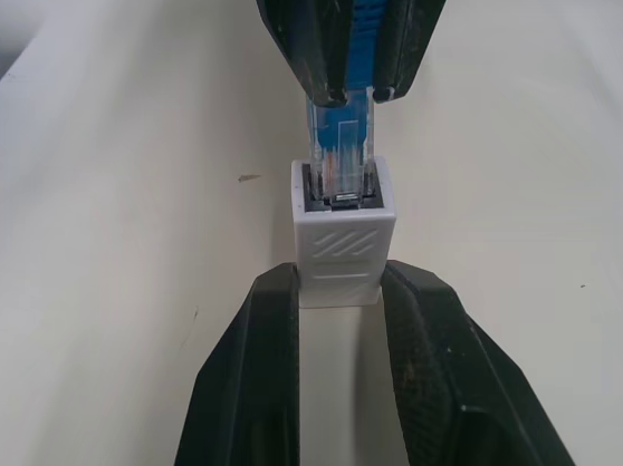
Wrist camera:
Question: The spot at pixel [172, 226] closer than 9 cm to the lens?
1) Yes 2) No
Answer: 2

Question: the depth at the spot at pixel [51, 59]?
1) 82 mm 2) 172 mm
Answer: 2

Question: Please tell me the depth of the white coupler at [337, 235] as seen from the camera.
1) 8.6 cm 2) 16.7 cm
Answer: 1

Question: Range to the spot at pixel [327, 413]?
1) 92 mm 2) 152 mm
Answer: 1

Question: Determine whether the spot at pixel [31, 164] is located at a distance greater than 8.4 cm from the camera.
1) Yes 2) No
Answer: 1

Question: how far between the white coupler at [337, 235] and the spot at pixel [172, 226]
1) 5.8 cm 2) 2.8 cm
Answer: 1

